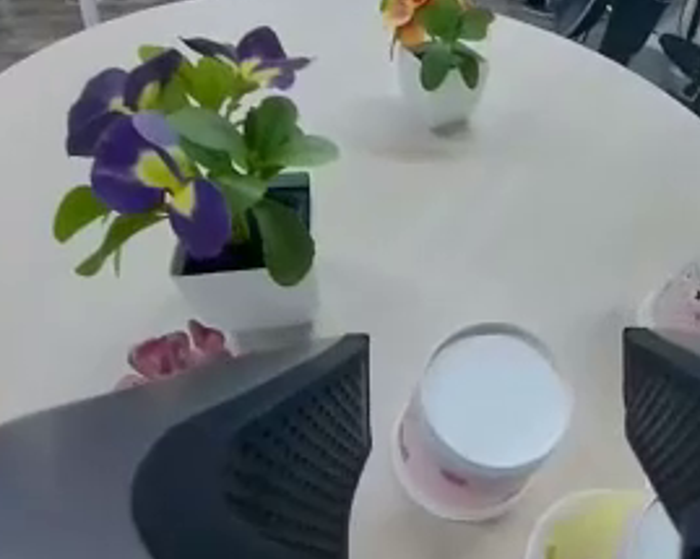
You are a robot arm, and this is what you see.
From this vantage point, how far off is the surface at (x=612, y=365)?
Close to 20.9cm.
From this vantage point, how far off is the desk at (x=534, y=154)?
Close to 32.8cm.
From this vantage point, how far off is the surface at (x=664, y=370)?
Close to 6.5cm.
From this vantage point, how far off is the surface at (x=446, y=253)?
Close to 27.1cm.
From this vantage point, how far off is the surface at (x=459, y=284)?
Close to 25.5cm.
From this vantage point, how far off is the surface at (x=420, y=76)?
Close to 28.5cm.
